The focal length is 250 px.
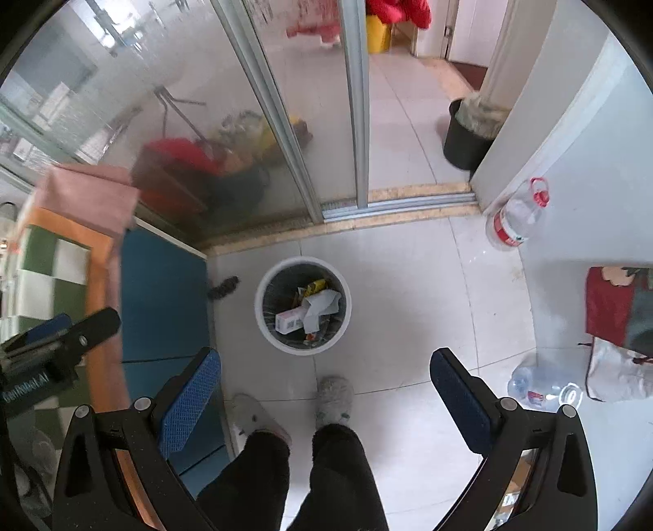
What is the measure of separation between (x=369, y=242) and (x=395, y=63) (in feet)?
4.25

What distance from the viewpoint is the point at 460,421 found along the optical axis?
7.5 centimetres

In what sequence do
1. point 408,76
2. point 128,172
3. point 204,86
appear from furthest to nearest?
point 408,76 → point 128,172 → point 204,86

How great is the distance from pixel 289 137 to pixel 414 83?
117.4 cm

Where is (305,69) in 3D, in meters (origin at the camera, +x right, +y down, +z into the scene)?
(-0.035, -0.374, 0.344)

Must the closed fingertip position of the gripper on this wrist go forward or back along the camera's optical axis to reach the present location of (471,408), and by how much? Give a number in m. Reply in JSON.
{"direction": "back", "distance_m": 0.059}

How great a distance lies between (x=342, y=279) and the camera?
0.62 m

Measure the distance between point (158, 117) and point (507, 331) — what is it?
122.6cm

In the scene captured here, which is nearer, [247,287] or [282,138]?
[282,138]

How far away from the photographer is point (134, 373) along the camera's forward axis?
0.41 m

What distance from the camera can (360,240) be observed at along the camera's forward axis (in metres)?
0.90

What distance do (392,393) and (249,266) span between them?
689mm

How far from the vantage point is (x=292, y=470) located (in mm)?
736

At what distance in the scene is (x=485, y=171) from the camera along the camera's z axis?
0.76 metres

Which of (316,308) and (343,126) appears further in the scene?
(316,308)

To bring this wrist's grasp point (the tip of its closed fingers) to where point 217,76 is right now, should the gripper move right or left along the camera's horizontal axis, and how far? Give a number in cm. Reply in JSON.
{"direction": "left", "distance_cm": 18.4}

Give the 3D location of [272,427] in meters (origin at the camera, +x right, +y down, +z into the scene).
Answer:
(-0.186, 0.532, 0.762)

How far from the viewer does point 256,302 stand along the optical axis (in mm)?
632

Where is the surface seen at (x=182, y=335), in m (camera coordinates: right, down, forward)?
(-0.426, 0.176, 0.655)

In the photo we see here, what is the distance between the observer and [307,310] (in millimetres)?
654

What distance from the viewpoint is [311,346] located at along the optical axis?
0.63 meters

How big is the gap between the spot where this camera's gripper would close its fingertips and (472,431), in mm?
84

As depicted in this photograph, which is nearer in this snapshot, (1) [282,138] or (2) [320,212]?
(1) [282,138]

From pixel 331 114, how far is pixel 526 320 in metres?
1.00

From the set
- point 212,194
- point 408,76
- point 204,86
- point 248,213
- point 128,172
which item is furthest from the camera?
point 408,76

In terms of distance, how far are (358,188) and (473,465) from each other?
1.16 m

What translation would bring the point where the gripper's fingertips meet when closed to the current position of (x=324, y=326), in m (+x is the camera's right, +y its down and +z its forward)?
(-0.003, 0.105, 0.572)
